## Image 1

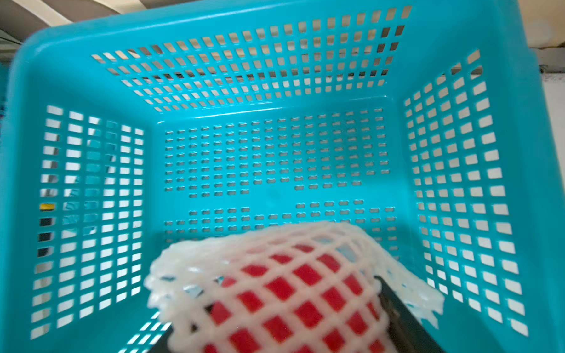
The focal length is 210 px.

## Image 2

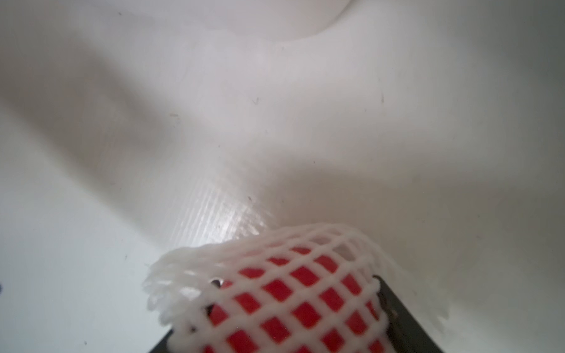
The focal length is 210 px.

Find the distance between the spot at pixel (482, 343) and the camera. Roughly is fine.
4 inches
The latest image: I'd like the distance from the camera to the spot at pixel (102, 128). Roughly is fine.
6 inches
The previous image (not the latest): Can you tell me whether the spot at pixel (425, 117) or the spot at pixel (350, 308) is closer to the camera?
the spot at pixel (350, 308)
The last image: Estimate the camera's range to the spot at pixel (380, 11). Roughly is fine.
4 inches
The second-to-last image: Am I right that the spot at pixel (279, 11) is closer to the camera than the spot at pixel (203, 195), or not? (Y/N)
Y
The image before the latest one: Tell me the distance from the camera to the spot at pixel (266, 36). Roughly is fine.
6 inches
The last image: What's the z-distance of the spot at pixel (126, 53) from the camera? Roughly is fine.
5 inches
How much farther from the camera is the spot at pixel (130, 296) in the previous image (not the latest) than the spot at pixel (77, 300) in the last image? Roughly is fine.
2 inches
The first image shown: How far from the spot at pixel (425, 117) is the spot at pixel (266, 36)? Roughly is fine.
6 inches
